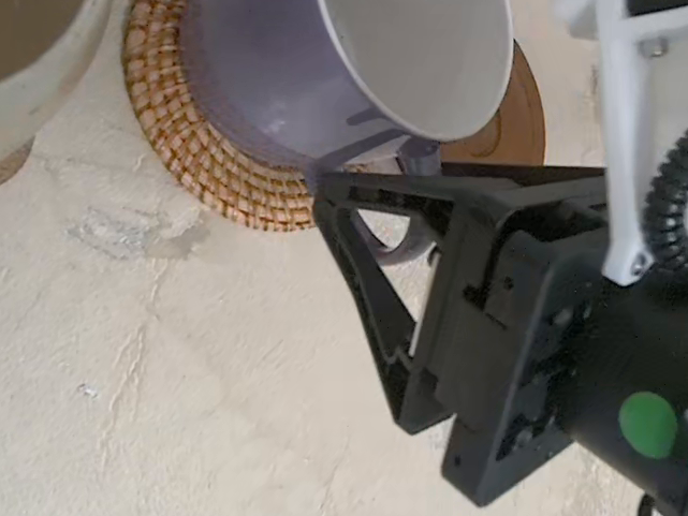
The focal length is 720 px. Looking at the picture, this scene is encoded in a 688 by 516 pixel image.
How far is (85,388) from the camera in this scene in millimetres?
260

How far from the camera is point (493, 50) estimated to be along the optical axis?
0.850ft

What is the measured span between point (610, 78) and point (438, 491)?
23.5cm

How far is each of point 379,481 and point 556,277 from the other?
7.65 inches

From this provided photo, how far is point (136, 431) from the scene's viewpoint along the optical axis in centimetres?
26.8

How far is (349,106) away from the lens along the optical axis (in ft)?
0.731

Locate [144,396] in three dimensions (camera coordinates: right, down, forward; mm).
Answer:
(-60, 42, 270)

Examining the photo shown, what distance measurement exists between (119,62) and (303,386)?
0.128 meters

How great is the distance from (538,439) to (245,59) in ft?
0.466

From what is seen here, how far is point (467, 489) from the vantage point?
173 millimetres

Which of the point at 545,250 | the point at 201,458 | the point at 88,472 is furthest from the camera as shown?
the point at 201,458

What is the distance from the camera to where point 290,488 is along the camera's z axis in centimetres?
29.8

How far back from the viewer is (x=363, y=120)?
225mm

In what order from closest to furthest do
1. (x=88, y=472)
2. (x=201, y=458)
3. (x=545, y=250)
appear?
(x=545, y=250) → (x=88, y=472) → (x=201, y=458)

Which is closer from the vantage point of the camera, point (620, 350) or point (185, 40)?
point (620, 350)

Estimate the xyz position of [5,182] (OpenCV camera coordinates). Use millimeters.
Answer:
(-94, -22, 252)

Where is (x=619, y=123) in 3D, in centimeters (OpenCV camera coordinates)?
(6.1, -2.8, 15.1)

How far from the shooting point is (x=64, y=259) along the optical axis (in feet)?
0.852

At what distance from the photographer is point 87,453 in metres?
0.259

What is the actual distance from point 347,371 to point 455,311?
15.1 cm

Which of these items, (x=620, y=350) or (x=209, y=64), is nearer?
(x=620, y=350)
